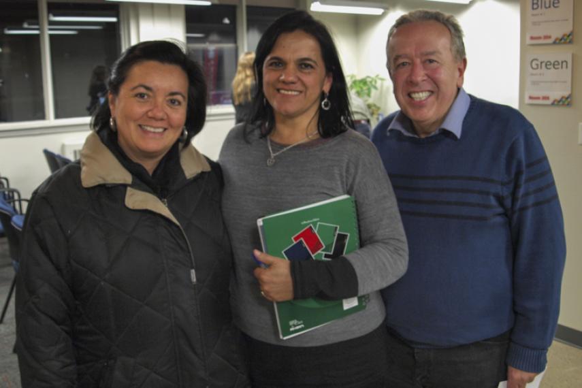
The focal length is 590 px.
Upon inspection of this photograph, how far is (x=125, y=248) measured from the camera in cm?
145

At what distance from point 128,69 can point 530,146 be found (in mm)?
1105

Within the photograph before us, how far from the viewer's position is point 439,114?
68.0 inches

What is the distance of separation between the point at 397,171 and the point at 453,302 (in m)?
0.42

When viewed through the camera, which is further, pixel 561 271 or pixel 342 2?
pixel 342 2

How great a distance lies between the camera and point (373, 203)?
61.6 inches

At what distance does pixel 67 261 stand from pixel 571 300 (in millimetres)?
3239

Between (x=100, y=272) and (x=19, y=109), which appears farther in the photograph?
(x=19, y=109)

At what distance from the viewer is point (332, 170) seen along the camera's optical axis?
5.15 ft

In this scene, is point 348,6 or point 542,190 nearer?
point 542,190

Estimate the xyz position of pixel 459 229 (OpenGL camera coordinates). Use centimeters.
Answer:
(48, -10, -166)

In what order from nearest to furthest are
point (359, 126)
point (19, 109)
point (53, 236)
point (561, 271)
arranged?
point (53, 236), point (561, 271), point (359, 126), point (19, 109)

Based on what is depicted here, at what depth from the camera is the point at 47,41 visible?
717 centimetres

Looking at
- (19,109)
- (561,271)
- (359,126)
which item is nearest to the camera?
(561,271)

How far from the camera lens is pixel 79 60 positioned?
7.65 metres

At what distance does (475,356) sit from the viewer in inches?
67.2

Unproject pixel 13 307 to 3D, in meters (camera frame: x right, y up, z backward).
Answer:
(-2.10, -0.86, -4.45)

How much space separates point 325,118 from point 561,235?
74cm

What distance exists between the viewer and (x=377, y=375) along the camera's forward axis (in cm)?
164

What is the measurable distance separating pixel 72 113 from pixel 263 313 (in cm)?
674

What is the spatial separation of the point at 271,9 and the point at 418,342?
25.7 feet

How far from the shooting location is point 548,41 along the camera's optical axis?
3.55 meters

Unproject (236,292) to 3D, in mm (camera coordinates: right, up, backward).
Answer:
(-154, -278, -1663)
